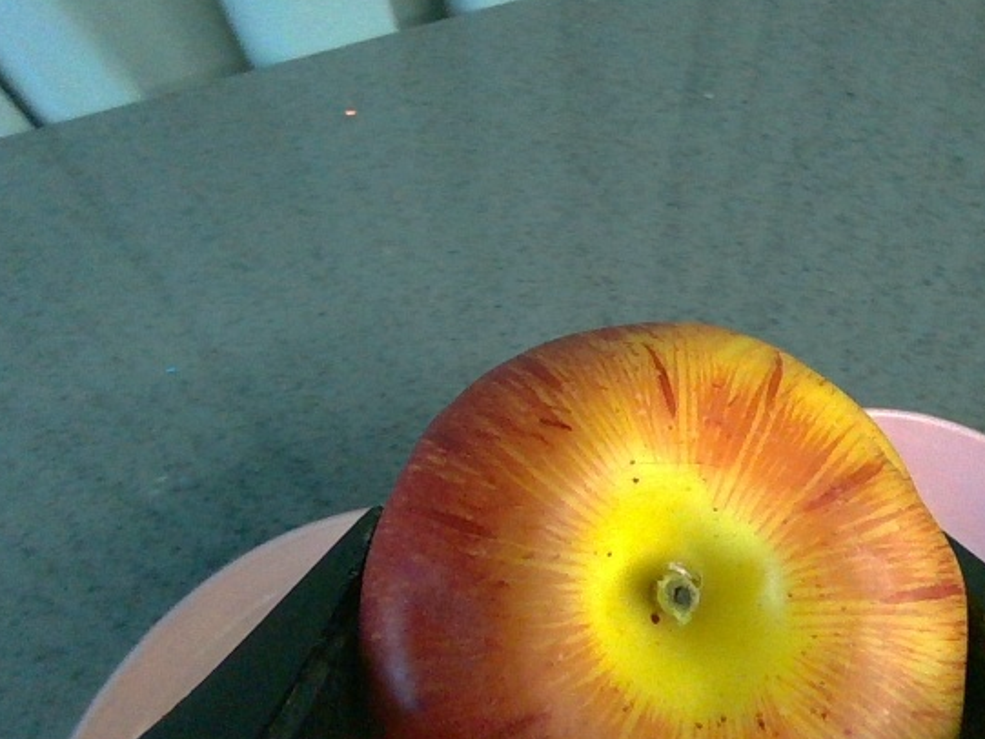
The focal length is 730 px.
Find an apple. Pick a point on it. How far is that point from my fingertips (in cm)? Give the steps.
Where the fingertips would meet: at (624, 518), depth ≈ 10.2 cm
Apple: at (660, 568), depth ≈ 7.2 cm
Ahead = object depth - fingertip depth = 7.2 - 10.2 = -3.0 cm
Right of the fingertips ≈ 0.1 cm
Down from the fingertips ≈ -0.1 cm
Distance = √(ahead² + right² + down²) = √((-3.0)² + 0.1² + (-0.1)²) = 3.0 cm
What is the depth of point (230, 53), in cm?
43.1
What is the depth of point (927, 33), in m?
0.434
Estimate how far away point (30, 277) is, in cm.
34.2
